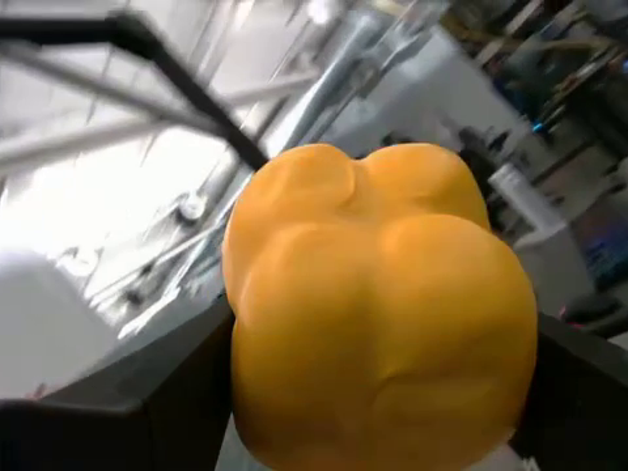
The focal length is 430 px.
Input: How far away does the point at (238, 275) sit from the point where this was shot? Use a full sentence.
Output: The point at (238, 275) is at a depth of 0.089 metres.
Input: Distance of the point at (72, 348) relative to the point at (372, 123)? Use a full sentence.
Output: The point at (372, 123) and the point at (72, 348) sit about 3.609 metres from each other.
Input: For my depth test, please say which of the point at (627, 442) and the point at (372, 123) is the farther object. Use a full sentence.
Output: Of the point at (627, 442) and the point at (372, 123), the one with the larger depth is the point at (372, 123).
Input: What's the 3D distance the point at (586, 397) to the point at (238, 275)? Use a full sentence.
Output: The vector from the point at (586, 397) to the point at (238, 275) has a length of 0.068 metres.
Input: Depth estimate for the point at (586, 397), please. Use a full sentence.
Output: Measured from the camera, the point at (586, 397) is 0.070 metres away.
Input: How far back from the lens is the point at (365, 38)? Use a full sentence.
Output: The camera is separated from the point at (365, 38) by 4.353 metres.
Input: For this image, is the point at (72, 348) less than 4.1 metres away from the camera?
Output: yes
